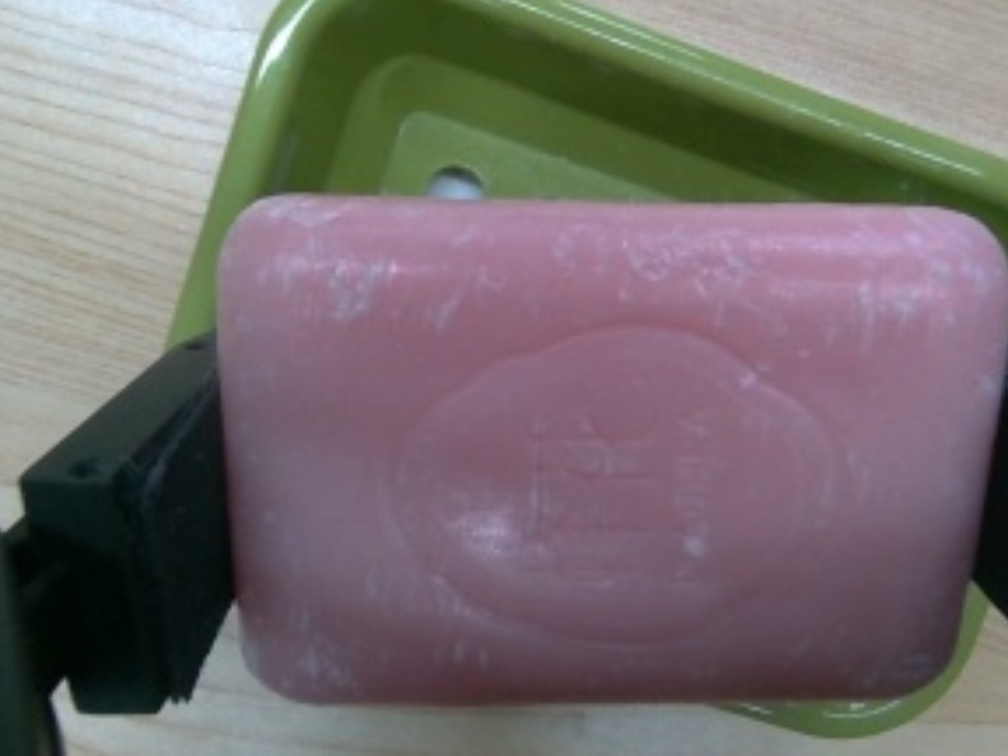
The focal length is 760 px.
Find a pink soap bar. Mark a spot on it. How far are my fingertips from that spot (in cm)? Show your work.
Where the fingertips would meet: at (608, 379), depth ≈ 11.2 cm
Pink soap bar: at (607, 421), depth ≈ 6.9 cm
Ahead = object depth - fingertip depth = 6.9 - 11.2 = -4.3 cm
Right of the fingertips ≈ -0.4 cm
Down from the fingertips ≈ 0.1 cm
Total distance = √(ahead² + right² + down²) = √((-4.3)² + (-0.4)² + 0.1²) = 4.3 cm
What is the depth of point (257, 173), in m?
0.10
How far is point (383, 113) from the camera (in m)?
0.13
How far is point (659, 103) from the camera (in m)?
0.11
